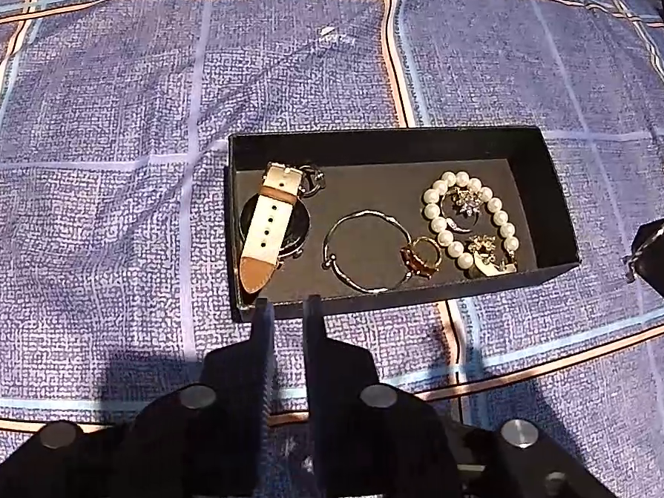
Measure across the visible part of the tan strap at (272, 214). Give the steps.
True span ≈ 6.4 cm
Edges: (248, 293), (287, 166)
Span in pixels = √((287 − 248)² + (293 − 166)²) = 133 px
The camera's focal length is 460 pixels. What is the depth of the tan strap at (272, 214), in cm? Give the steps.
Depth = focal length × true span ÷ span in pixels = 460 × 6.4 ÷ 133 = 22.1 cm
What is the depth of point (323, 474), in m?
0.066
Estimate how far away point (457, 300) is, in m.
0.257
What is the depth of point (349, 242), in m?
0.267
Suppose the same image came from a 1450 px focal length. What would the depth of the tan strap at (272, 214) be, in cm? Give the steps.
Depth = focal length × true span ÷ span in pixels = 1450 × 6.4 ÷ 133 = 69.8 cm
